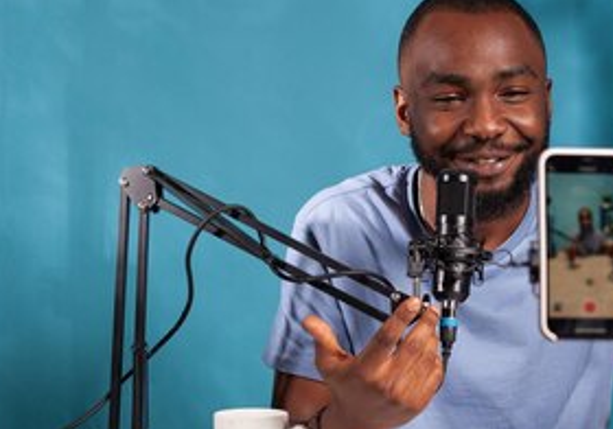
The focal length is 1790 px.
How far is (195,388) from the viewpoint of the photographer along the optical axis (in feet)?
10.9

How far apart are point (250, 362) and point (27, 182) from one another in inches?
20.5

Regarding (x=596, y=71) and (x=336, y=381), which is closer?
(x=336, y=381)

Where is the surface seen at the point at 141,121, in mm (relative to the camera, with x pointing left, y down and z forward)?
(295, -166, 3239)

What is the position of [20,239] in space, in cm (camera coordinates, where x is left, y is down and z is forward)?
(51, 5, 321)

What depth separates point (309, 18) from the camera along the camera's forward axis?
10.8 ft

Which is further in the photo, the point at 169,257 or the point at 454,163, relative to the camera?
the point at 169,257

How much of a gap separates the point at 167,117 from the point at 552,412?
104 centimetres

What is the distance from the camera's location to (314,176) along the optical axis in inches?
130

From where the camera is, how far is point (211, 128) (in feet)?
10.7

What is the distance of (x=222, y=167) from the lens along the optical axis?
3.27 meters

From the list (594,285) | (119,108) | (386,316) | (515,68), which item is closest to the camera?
(594,285)

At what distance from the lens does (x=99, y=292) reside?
10.6ft

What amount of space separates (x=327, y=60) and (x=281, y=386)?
3.34 feet

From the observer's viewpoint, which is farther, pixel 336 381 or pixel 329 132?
pixel 329 132

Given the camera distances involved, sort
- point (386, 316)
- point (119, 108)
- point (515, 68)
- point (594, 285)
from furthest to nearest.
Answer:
point (119, 108) → point (515, 68) → point (386, 316) → point (594, 285)

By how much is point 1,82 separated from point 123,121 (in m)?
0.22

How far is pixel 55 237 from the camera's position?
3224 mm

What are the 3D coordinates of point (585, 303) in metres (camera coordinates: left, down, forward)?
(-0.22, 0.07, 1.39)

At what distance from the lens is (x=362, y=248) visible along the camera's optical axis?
259 cm

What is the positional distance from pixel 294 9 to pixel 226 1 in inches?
4.9

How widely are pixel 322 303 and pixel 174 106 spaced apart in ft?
2.89

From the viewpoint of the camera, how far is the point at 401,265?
2558mm
